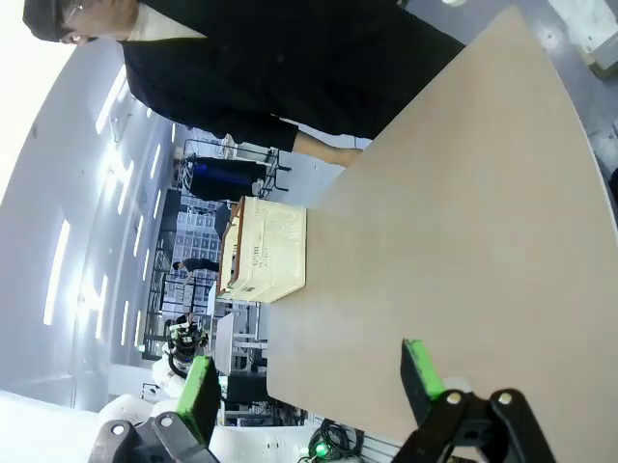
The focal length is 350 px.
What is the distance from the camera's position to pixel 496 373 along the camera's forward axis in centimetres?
36.7

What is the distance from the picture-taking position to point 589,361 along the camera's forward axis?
0.250 metres

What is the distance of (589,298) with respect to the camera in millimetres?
267

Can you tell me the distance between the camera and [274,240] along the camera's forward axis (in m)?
0.969

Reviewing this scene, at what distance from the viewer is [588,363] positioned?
251 mm
